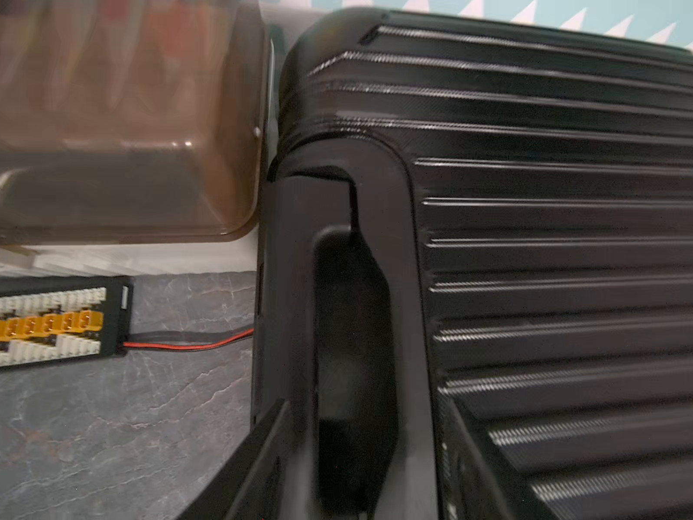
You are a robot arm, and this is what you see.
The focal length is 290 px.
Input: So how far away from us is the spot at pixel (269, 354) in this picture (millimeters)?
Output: 131 millimeters
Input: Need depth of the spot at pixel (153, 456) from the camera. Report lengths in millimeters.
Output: 274 millimeters
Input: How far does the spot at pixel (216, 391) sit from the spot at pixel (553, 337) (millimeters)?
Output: 288 millimeters
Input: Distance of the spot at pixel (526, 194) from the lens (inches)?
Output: 5.9 inches
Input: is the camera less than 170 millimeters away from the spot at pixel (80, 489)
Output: nope
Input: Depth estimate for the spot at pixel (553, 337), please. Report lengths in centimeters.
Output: 13.1 centimeters
